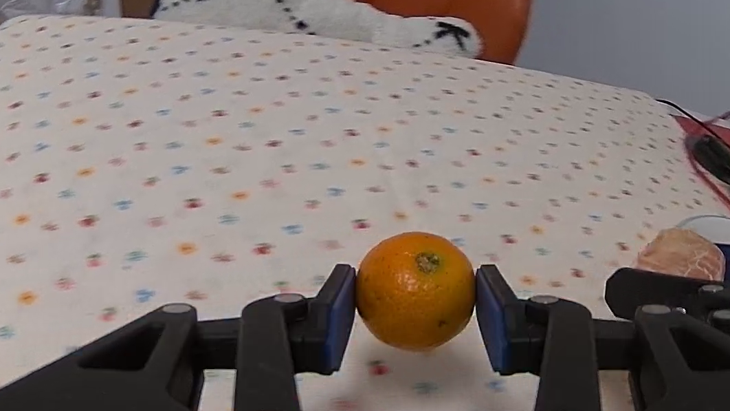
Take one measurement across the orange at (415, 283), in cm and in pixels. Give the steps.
Actual span: about 3.6 cm
Opposite edges: (415, 232), (415, 350)
Span in the image = 350 - 232 = 118 px
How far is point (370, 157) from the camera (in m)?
0.325
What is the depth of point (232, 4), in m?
0.641
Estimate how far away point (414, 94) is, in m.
0.412
